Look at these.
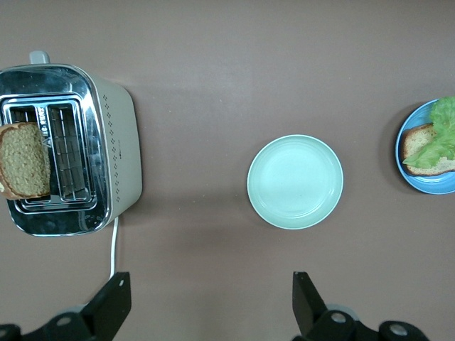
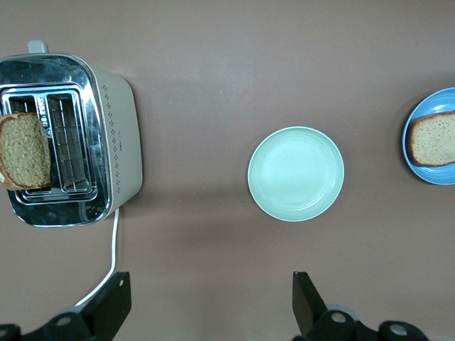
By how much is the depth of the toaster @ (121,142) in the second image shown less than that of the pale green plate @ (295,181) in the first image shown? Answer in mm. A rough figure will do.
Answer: 125 mm
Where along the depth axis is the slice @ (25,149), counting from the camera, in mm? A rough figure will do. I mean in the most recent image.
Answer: ~380 mm
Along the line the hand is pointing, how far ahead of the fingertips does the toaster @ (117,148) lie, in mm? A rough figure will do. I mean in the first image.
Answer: ~283 mm
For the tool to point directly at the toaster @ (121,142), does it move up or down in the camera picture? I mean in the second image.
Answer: up
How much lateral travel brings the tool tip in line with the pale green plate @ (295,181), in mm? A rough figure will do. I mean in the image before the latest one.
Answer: right 148 mm
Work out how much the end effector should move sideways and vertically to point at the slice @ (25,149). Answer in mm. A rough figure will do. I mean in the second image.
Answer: left 275 mm and up 76 mm
